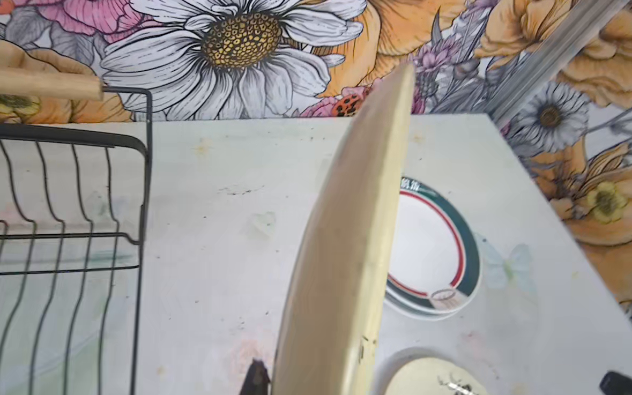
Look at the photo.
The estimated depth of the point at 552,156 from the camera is 0.72 m.
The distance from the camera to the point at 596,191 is 0.67 m.
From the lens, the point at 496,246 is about 0.58 m away.
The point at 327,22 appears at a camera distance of 0.47 m.
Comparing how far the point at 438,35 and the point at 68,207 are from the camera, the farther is the point at 438,35.
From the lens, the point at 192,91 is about 0.49 m away.
